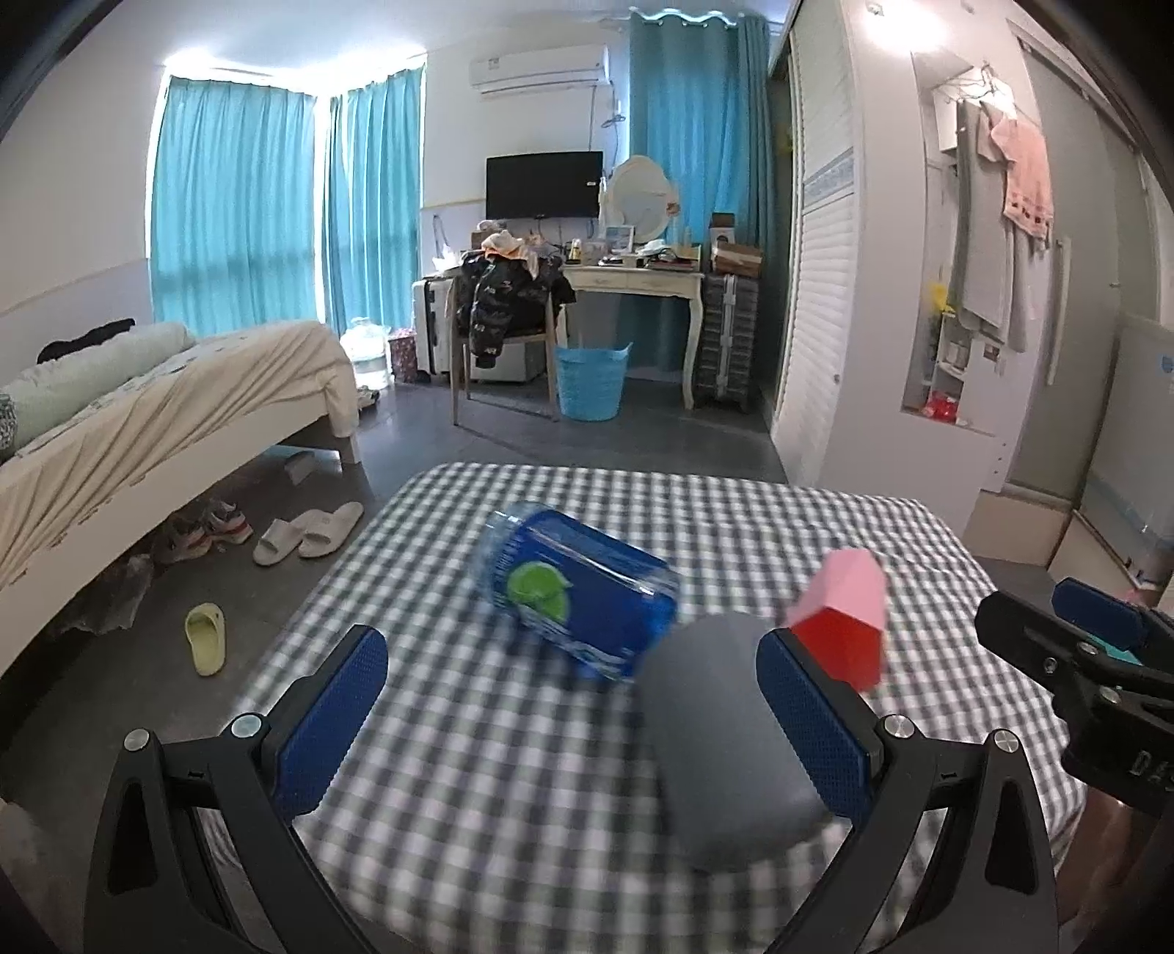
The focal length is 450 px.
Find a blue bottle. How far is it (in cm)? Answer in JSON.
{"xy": [580, 591], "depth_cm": 21.8}
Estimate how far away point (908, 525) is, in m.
0.369
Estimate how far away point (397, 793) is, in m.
0.168
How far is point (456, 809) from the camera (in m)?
0.165
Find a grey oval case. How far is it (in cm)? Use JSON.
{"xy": [727, 742], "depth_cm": 13.7}
